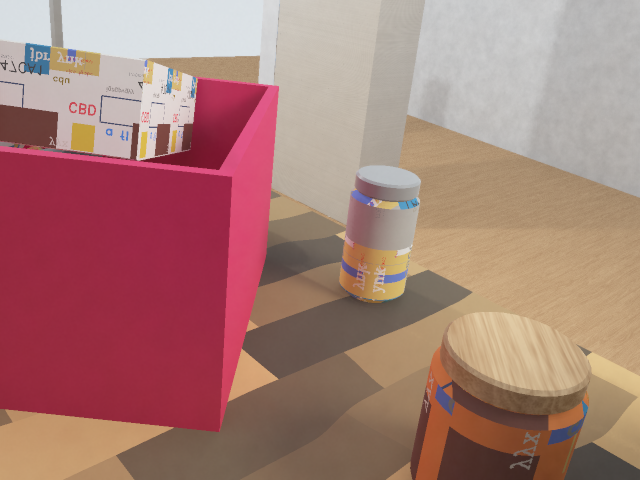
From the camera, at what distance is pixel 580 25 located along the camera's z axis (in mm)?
3288

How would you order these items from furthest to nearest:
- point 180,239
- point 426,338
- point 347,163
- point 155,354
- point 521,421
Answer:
point 347,163
point 426,338
point 155,354
point 180,239
point 521,421

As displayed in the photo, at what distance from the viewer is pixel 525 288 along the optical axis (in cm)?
211.5

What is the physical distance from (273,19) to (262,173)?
2630mm

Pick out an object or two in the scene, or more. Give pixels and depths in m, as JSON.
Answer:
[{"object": "jar", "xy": [501, 402], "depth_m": 0.313}]

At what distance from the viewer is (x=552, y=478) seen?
13.07 inches

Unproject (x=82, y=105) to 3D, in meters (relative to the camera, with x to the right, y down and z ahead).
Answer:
(-0.149, -0.084, 0.399)

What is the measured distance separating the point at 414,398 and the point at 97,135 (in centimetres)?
27.9

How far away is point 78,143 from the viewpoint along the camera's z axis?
403 mm

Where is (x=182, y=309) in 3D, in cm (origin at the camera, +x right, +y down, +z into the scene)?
(-7.9, 4.0, 36.6)

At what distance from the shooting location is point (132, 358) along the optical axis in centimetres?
38.1

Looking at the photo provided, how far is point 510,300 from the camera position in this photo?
2.02m

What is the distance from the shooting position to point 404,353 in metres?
0.51

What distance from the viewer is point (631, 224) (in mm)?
2805

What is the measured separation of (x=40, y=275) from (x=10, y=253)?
2.0cm

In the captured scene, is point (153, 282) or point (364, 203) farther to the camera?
point (364, 203)

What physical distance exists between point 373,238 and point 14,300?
0.29 m

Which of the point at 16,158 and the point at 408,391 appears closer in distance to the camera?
the point at 16,158
